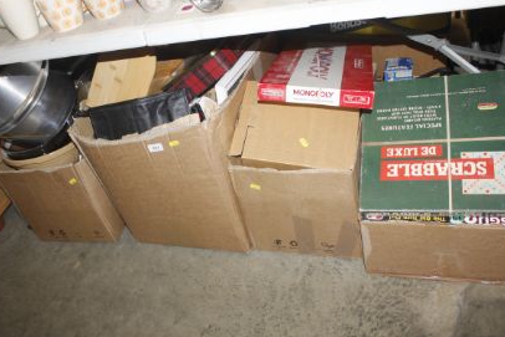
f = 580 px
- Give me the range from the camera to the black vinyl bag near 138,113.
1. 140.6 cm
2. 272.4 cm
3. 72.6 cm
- 1
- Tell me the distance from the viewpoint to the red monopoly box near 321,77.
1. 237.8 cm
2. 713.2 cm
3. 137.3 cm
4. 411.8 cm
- 3
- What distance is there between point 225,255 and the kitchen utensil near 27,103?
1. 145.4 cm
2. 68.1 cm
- 2
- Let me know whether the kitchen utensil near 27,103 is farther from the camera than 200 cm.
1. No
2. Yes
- 1
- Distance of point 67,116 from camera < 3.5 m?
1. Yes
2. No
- 1
